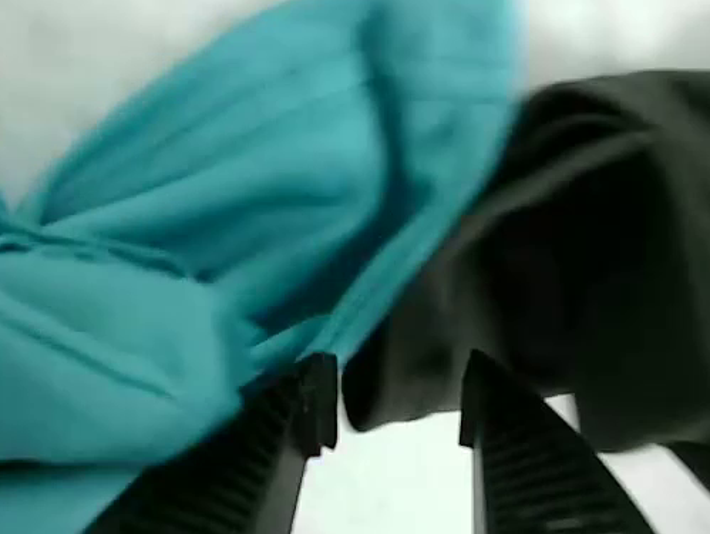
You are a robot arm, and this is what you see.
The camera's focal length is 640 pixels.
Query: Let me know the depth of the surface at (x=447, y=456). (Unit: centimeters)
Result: 18.6cm
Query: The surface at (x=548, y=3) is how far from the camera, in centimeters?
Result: 13.3cm
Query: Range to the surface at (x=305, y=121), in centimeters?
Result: 13.4cm
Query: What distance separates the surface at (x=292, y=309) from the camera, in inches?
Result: 5.9in
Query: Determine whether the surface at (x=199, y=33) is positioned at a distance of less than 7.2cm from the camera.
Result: no
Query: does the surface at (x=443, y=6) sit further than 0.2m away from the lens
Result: no
